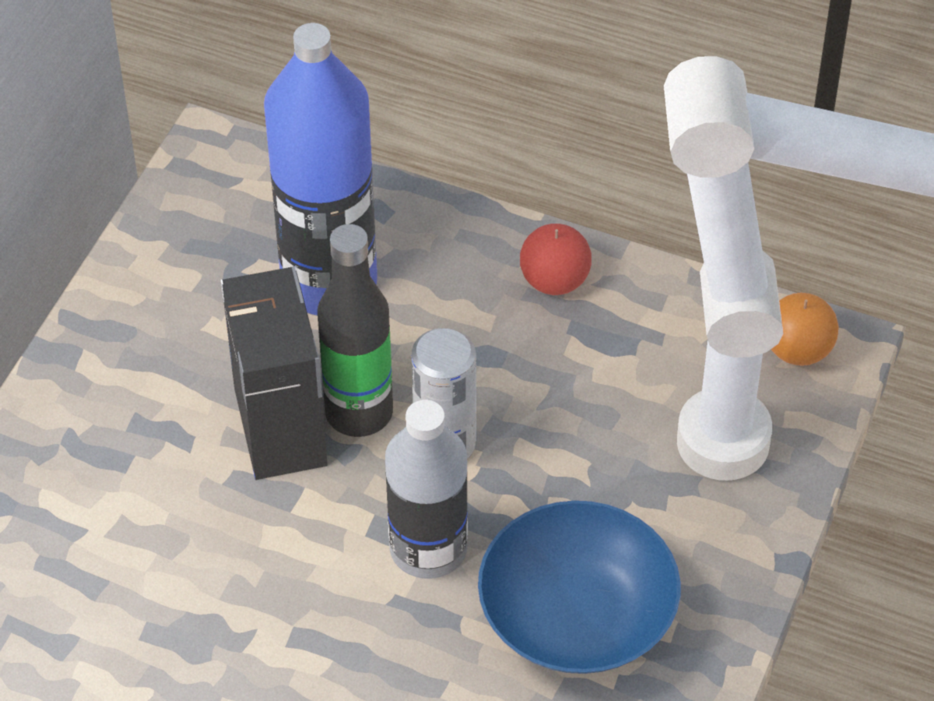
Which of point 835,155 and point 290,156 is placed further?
point 290,156

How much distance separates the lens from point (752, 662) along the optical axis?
2110mm

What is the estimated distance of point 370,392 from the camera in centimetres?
220.2

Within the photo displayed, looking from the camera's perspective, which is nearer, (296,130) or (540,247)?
(296,130)

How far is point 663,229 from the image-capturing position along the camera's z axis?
3.470m

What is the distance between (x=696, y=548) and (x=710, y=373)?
0.498 ft

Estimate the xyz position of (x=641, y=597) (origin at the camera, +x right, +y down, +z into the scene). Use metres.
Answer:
(0.144, 0.203, 2.136)

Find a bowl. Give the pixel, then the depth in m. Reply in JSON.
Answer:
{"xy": [579, 586], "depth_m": 2.150}

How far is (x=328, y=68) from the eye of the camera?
212.8 centimetres

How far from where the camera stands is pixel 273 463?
2.207 m

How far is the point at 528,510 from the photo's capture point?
2202 millimetres

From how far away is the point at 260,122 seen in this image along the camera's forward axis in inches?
141.37

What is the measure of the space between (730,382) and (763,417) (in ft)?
0.320

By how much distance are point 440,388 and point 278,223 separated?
242 mm

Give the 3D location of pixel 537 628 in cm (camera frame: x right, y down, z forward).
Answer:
(5.8, 22.8, 212.5)

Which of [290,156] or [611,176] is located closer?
[290,156]

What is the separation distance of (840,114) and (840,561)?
1.295 metres

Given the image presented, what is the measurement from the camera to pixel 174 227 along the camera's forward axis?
2397 millimetres

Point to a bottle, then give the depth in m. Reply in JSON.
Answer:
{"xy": [318, 160], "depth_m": 2.166}
